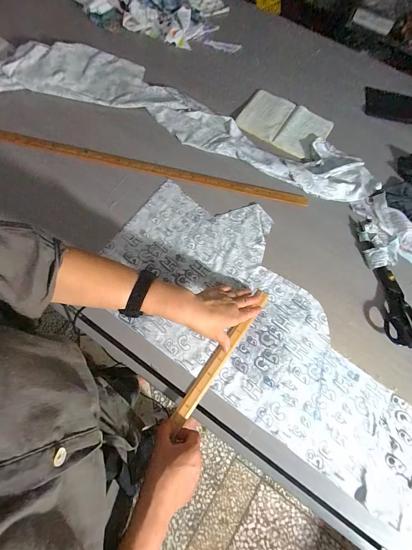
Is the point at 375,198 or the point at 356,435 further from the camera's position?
the point at 375,198

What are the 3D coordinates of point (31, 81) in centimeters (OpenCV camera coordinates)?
(-49.1, -54.5, 69.3)

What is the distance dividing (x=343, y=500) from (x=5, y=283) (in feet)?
1.954

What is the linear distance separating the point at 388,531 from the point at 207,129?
918mm

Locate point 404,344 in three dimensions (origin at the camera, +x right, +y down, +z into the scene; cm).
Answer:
(40.5, 14.3, 50.2)

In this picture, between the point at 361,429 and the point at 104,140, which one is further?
the point at 104,140

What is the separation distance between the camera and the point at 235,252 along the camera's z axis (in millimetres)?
561

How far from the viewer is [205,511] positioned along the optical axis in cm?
104.0

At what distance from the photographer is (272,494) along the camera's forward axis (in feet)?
3.525

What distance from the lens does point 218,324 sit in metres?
0.407

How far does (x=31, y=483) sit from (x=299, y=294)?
49.9cm

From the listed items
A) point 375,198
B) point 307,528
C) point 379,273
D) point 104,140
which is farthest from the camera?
point 307,528

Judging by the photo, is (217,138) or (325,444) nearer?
(325,444)

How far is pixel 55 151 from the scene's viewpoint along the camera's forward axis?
0.640 meters

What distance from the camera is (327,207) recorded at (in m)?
0.626

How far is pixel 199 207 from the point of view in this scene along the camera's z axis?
1.958ft

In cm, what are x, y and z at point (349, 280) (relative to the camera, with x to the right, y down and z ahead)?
(32.3, 1.1, 55.2)

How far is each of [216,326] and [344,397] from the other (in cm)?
29.6

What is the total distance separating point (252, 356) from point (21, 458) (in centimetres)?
38.0

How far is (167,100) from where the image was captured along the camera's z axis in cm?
69.9

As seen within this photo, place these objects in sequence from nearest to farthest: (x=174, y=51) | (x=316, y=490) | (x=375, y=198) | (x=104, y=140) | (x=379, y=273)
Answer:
(x=316, y=490) < (x=379, y=273) < (x=375, y=198) < (x=104, y=140) < (x=174, y=51)

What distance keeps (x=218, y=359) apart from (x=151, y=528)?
244 mm

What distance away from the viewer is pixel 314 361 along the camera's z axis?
1.602ft
